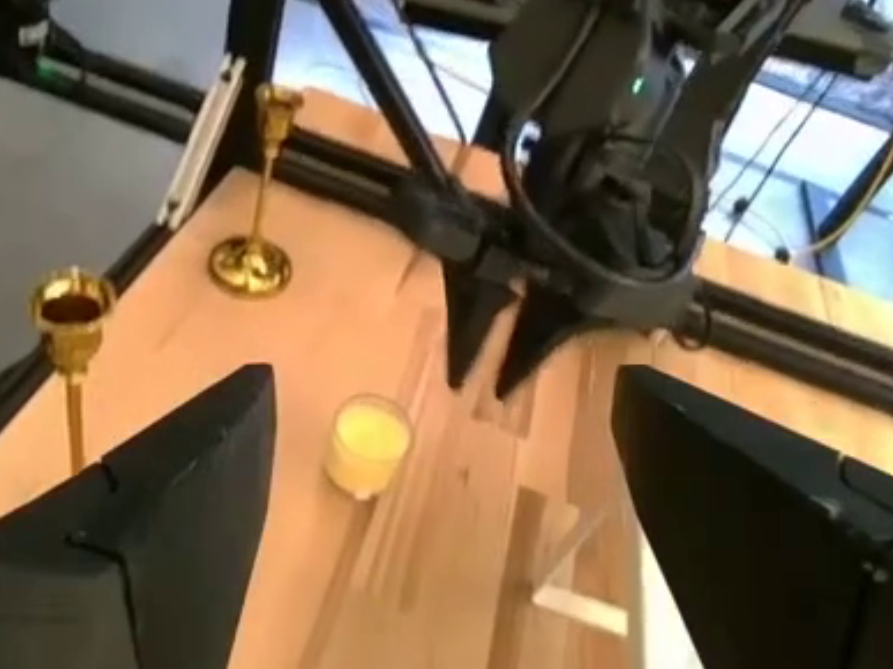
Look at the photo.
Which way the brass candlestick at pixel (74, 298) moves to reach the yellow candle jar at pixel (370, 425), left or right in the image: right.
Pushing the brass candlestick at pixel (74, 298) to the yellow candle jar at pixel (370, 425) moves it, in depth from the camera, farther
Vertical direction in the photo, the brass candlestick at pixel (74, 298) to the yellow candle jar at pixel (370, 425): down.
